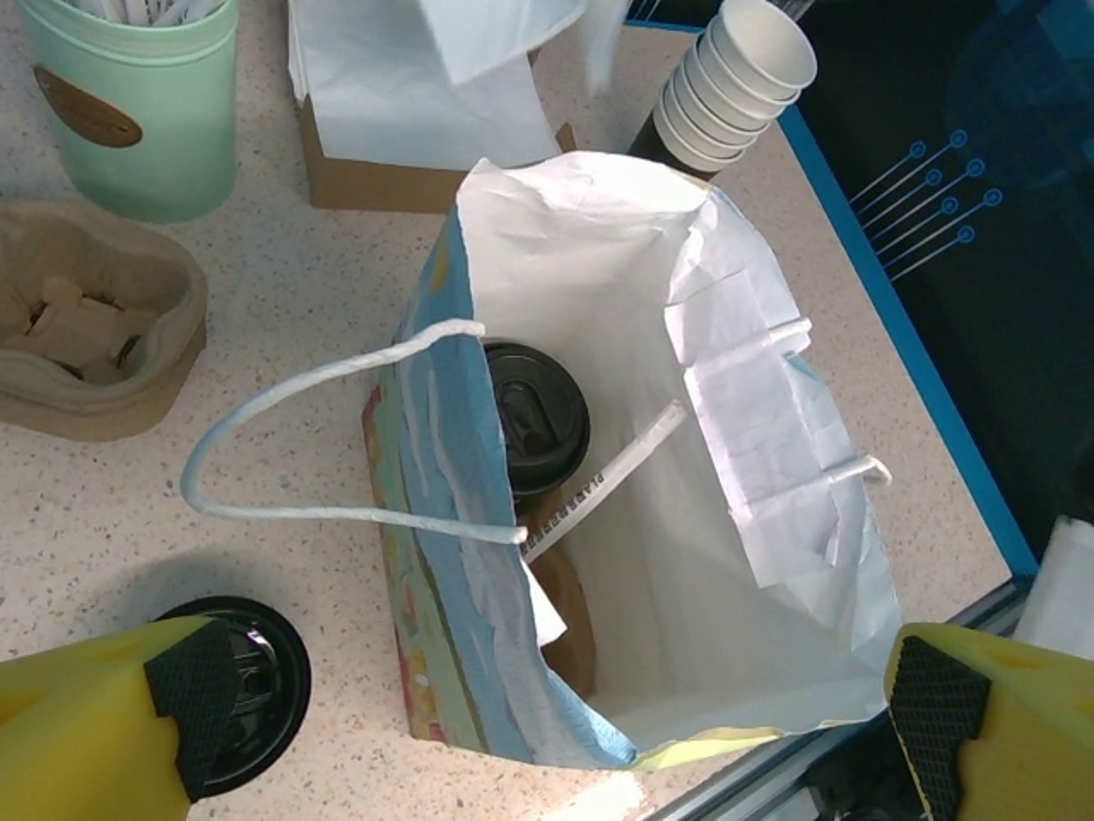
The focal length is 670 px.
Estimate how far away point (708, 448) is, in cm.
29.4
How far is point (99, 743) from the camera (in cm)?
6.9
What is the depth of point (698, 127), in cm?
52.2
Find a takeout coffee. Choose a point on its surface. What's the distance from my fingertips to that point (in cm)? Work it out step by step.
Where the fingertips would meet: pixel (555, 654), depth ~ 9.3 cm
Takeout coffee: pixel (534, 419), depth ~ 35.5 cm
Ahead = object depth - fingertip depth = 35.5 - 9.3 = 26.2 cm
Right of the fingertips ~ -0.8 cm
Down from the fingertips ~ -2.9 cm
Total distance = sqrt(ahead**2 + right**2 + down**2) = sqrt(26.2**2 + (-0.8)**2 + (-2.9)**2) = 26.4 cm
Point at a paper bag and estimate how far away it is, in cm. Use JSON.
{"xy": [752, 447], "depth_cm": 28.0}
